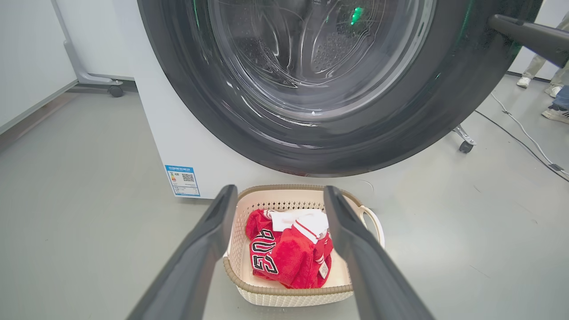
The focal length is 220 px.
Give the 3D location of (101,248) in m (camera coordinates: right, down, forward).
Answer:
(-0.409, 0.207, 0.477)

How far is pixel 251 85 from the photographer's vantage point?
40.0 cm

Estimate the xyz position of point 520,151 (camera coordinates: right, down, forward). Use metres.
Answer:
(1.169, -0.023, 1.037)

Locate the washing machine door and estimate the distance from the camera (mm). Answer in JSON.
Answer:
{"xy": [310, 57], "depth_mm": 384}

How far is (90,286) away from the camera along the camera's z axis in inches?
16.37

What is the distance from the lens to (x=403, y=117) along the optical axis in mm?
370

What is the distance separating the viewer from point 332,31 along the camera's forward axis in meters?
0.358

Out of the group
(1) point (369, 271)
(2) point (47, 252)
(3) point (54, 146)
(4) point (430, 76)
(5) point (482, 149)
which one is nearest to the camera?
(1) point (369, 271)

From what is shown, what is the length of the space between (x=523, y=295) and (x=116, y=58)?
145.4 centimetres

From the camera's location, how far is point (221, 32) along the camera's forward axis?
1.147 feet

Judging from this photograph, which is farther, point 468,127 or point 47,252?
point 468,127

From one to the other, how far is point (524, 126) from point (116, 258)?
81.28 inches

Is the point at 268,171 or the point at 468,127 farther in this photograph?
the point at 468,127

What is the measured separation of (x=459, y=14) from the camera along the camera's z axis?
0.279m

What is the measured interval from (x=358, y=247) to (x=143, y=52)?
43.9 centimetres

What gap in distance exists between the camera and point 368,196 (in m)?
0.570

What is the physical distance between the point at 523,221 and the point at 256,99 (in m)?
0.918

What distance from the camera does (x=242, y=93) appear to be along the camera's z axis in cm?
39.7
